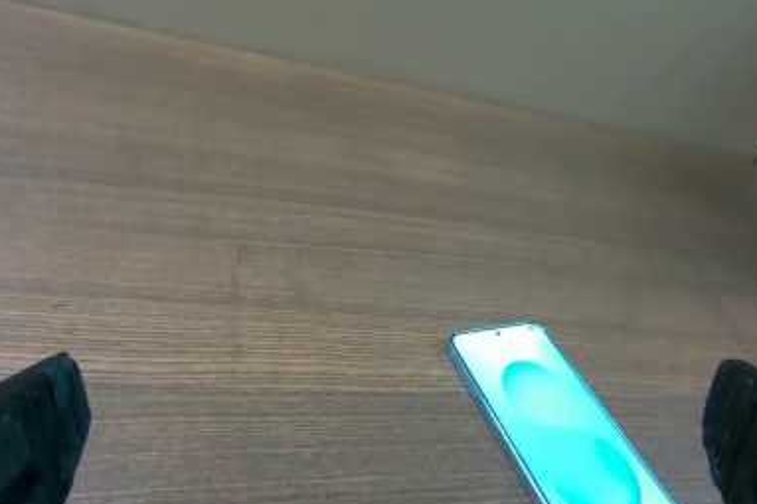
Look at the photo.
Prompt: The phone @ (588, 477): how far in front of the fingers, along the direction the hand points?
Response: About 0.14 m.

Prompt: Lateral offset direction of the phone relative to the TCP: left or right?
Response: Right.

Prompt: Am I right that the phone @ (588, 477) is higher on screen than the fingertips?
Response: No.

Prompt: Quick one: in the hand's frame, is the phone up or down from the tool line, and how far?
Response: Down: 0.20 m.

